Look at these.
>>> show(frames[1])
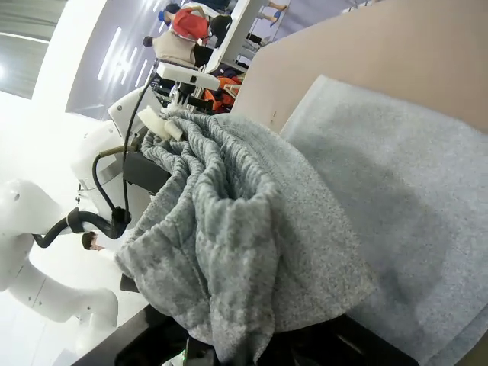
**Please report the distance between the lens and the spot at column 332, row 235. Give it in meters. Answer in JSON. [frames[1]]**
{"result_m": 0.09}

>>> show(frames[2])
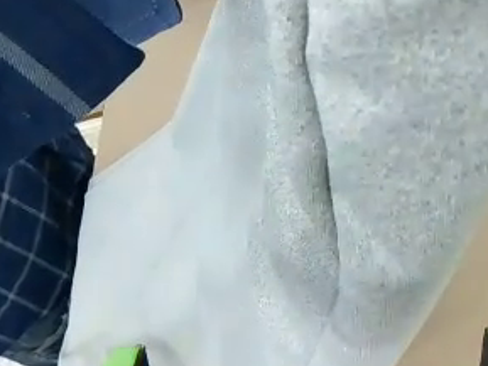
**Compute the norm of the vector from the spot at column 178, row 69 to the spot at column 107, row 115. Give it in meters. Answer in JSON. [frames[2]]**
{"result_m": 0.09}

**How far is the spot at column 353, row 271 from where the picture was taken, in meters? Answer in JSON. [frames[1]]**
{"result_m": 0.09}

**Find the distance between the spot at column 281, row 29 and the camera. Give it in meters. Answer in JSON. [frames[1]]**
{"result_m": 3.36}

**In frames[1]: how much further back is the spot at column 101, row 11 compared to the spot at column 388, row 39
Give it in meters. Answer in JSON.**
{"result_m": 2.91}

